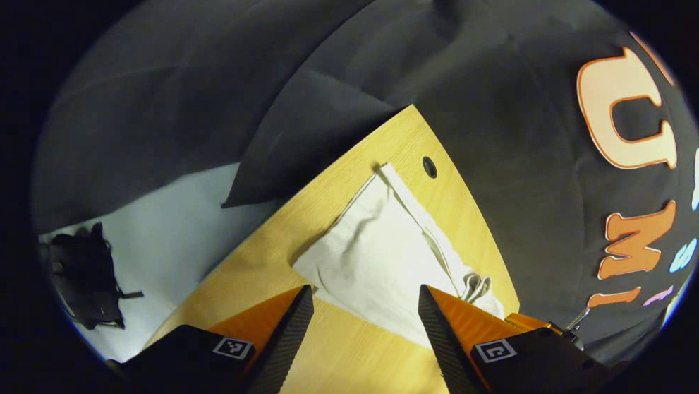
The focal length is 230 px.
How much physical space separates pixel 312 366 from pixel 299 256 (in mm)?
153

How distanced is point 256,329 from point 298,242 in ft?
0.520

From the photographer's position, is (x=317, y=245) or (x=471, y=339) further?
(x=317, y=245)

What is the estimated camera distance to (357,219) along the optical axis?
0.301 meters

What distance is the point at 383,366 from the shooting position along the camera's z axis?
0.760ft

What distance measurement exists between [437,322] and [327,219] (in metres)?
0.202

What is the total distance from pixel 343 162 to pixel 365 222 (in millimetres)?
107

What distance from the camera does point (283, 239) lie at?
0.235 metres

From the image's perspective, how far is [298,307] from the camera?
0.116 metres

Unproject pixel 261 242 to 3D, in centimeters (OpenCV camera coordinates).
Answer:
(-9.2, 5.3, 21.7)

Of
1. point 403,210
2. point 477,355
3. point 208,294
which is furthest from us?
point 403,210

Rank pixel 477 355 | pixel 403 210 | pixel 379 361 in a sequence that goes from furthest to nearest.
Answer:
pixel 403 210 > pixel 379 361 > pixel 477 355

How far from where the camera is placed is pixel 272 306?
11.5cm

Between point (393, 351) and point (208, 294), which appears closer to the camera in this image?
point (208, 294)

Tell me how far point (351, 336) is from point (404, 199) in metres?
0.244

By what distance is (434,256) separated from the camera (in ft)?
1.169

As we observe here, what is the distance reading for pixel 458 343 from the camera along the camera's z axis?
0.072m

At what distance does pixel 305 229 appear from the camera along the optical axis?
25.6cm

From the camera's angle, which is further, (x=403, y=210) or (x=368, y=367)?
(x=403, y=210)

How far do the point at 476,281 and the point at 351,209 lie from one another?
0.346m

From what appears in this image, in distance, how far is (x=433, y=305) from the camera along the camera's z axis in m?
0.114

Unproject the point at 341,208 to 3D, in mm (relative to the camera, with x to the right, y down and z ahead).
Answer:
(-11, 17, 296)

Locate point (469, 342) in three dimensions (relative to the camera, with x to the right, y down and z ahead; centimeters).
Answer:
(5.2, 7.5, 7.0)
